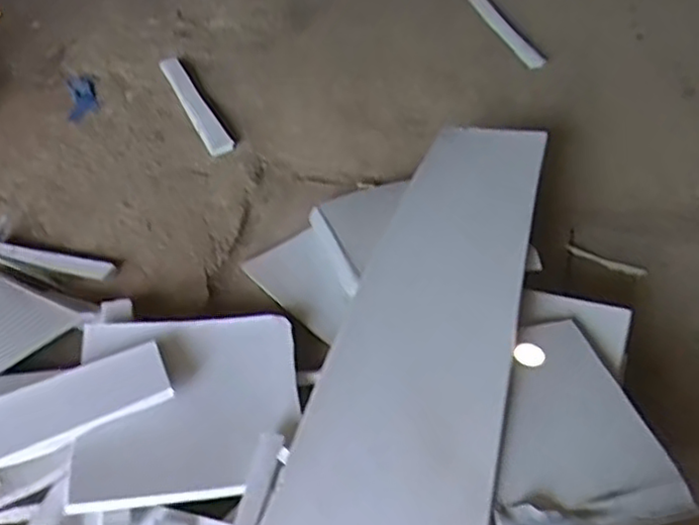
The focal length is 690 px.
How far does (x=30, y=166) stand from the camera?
1032 millimetres

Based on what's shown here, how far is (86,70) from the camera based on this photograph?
3.982 ft

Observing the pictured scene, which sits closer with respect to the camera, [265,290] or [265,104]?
[265,290]

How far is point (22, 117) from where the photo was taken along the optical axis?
1.12 metres

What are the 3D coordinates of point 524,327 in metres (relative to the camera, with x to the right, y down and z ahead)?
(0.177, 0.066, 0.692)

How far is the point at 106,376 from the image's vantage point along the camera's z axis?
69.0cm

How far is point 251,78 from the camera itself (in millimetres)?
1150

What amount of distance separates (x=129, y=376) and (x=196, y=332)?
7.9cm

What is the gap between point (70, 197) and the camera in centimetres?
97.4

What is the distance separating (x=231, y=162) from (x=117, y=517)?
0.55 m

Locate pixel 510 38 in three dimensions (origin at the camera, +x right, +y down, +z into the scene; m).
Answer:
(0.289, -0.401, 1.231)

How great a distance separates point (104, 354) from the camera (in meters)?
0.71

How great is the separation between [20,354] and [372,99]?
2.180 feet

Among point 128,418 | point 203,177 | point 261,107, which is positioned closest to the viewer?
point 128,418

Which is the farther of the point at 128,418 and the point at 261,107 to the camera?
the point at 261,107

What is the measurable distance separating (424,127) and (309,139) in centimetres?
17.7

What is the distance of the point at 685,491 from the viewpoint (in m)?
0.55

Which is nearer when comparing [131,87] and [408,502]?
[408,502]

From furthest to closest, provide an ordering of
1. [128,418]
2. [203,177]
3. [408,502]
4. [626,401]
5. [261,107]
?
[261,107]
[203,177]
[128,418]
[626,401]
[408,502]

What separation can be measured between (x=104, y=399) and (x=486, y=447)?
37.0cm

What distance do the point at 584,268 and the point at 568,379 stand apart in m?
0.28

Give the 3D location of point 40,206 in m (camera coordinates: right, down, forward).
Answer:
(-0.433, -0.079, 0.964)

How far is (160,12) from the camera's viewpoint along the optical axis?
52.74 inches
